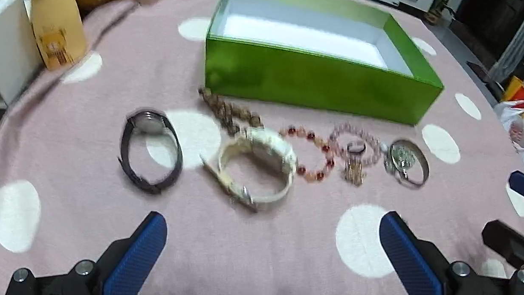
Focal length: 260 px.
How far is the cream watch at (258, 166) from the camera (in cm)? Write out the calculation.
Real span ≈ 6.2 cm
Endpoints: (224, 189), (291, 146)
Apparent span = √((291 - 224)² + (189 - 146)²) = 80 px
Depth = focal length · real span / apparent span = 260 · 6.2 / 80 = 20.1 cm
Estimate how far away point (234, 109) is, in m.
0.258
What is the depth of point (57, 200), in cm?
16.4
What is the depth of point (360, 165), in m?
0.254
